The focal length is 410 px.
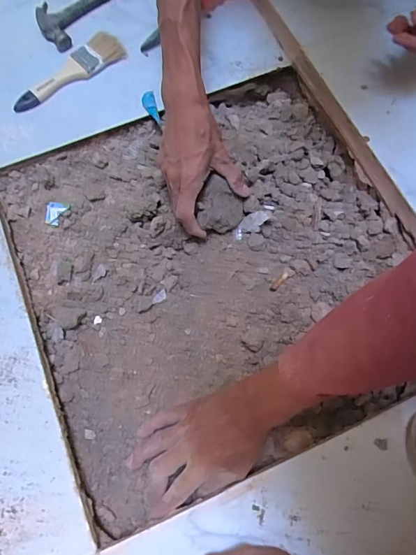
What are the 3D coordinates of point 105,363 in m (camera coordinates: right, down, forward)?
(-0.134, 0.112, 0.528)

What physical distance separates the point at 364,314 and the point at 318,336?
0.051m

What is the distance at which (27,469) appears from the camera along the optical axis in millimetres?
446

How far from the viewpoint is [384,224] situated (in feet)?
1.844

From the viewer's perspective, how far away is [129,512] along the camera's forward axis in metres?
0.474

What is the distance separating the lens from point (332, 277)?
55.4 cm

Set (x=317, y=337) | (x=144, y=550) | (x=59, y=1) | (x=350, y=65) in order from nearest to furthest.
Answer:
(x=317, y=337) → (x=144, y=550) → (x=350, y=65) → (x=59, y=1)

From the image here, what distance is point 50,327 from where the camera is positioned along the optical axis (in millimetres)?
538

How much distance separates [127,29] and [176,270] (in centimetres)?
43.9

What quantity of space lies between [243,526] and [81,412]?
0.754 ft

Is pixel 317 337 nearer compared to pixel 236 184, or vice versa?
pixel 317 337

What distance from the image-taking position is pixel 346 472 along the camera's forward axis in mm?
441

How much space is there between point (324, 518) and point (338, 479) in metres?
0.041

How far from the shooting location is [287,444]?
495 mm

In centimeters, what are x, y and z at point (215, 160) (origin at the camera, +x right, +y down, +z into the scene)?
(0.9, -15.1, 52.5)

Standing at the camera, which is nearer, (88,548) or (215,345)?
(88,548)

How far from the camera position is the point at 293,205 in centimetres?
58.0

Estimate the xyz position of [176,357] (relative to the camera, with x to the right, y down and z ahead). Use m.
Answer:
(-0.040, 0.102, 0.520)

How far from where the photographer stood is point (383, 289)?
0.335 metres

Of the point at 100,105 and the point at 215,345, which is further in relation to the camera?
the point at 100,105

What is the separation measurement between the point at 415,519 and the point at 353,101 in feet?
1.716

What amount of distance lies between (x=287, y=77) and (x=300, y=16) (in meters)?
0.086

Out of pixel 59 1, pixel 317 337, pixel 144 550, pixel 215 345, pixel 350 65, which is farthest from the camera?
pixel 59 1
